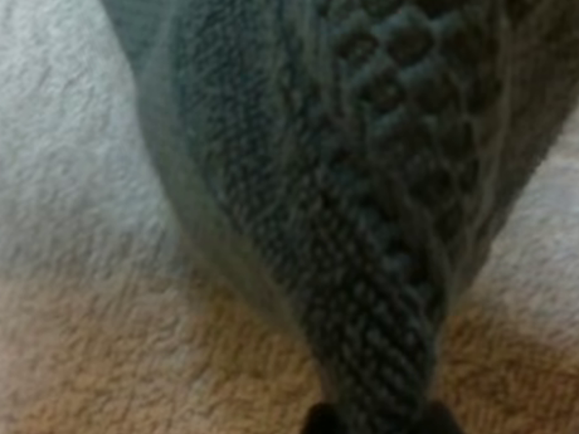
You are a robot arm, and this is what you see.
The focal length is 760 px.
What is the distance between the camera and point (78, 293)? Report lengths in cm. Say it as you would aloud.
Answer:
seventeen centimetres
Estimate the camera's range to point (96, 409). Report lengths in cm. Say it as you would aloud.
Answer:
seventeen centimetres
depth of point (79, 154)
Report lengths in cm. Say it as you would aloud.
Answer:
sixteen centimetres
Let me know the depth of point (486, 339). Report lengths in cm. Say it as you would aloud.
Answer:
fifteen centimetres
